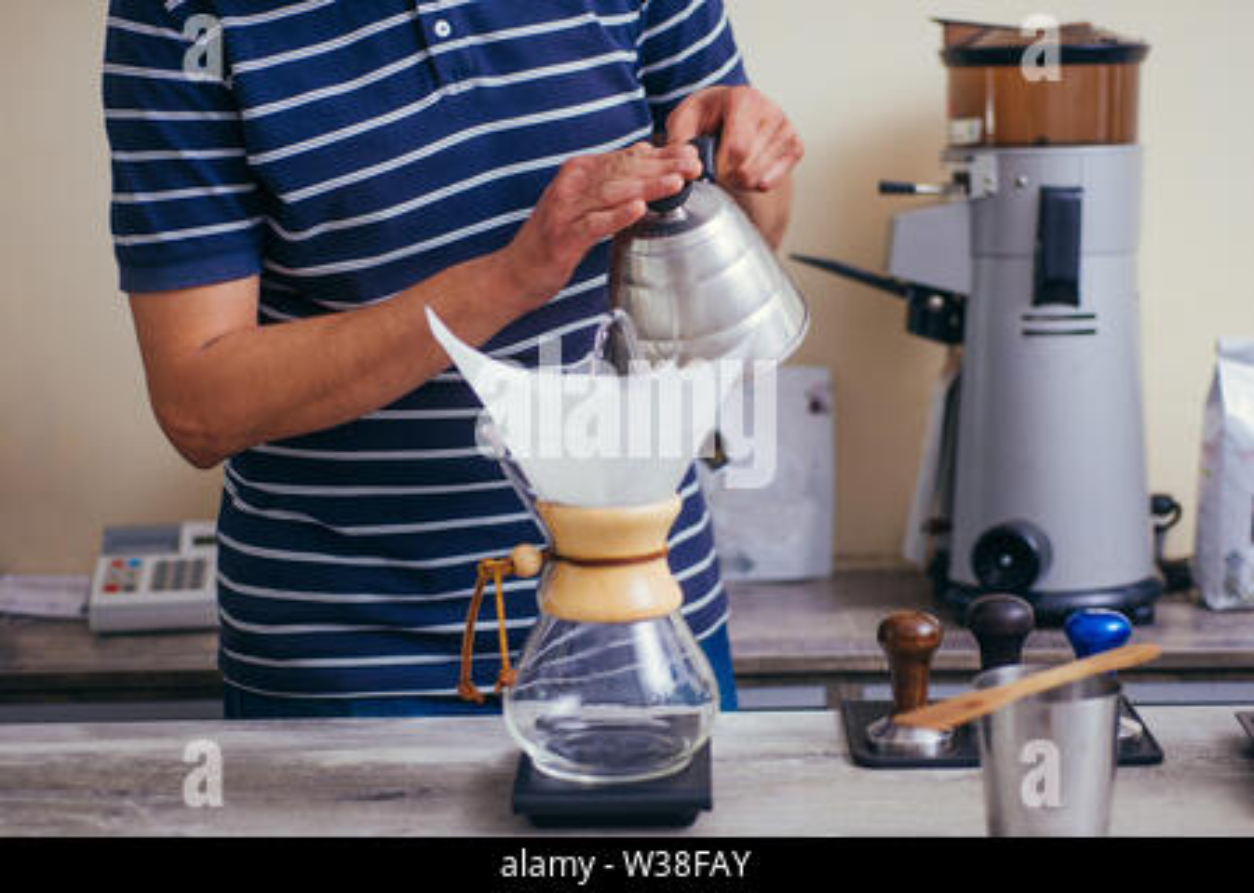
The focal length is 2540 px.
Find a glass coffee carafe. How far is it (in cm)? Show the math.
Location: (593, 584)
Edge pixels: (554, 372), (627, 779)
Size in pixels = sqrt((627 - 554)**2 + (779 - 372)**2) = 413 px
True size ~ 24.8 cm
Depth = focal length * true size / size in pixels = 2540 * 24.8 / 413 = 152.5 cm
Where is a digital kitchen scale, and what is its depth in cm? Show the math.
Location: (615, 799)
Edge pixels: (515, 802), (710, 796)
Size in pixels = sqrt((710 - 515)**2 + (802 - 796)**2) = 195 px
True size ~ 11.6 cm
Depth = focal length * true size / size in pixels = 2540 * 11.6 / 195 = 151.1 cm
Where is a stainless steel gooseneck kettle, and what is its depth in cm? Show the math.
Location: (705, 280)
Edge pixels: (649, 207), (775, 358)
Size in pixels = sqrt((775 - 649)**2 + (358 - 207)**2) = 197 px
True size ~ 12.5 cm
Depth = focal length * true size / size in pixels = 2540 * 12.5 / 197 = 161.2 cm
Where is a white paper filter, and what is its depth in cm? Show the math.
Location: (596, 422)
Edge pixels: (462, 375), (705, 442)
Size in pixels = sqrt((705 - 462)**2 + (442 - 375)**2) = 252 px
True size ~ 14.8 cm
Depth = focal length * true size / size in pixels = 2540 * 14.8 / 252 = 149.2 cm
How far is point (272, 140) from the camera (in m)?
1.777
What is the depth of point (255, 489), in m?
1.888
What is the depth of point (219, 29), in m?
1.763
